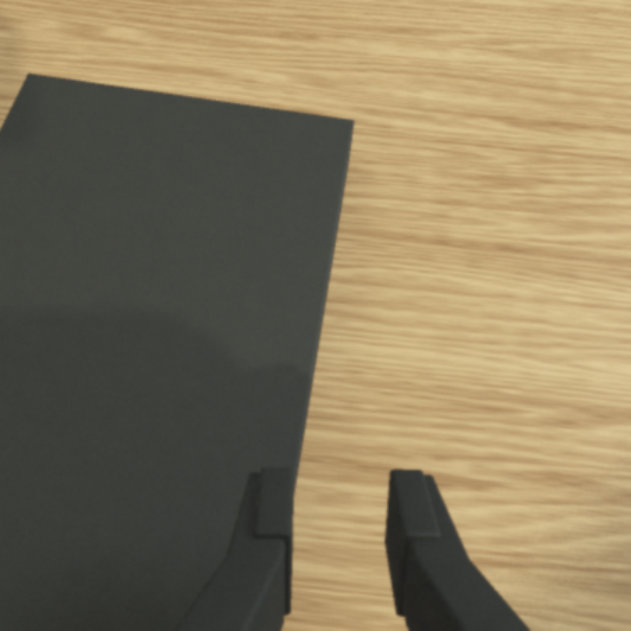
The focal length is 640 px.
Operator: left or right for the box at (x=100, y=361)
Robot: left
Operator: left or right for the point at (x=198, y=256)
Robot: left
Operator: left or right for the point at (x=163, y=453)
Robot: left
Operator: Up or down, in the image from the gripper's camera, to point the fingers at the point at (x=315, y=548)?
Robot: down
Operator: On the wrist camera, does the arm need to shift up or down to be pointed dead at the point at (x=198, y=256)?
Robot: up
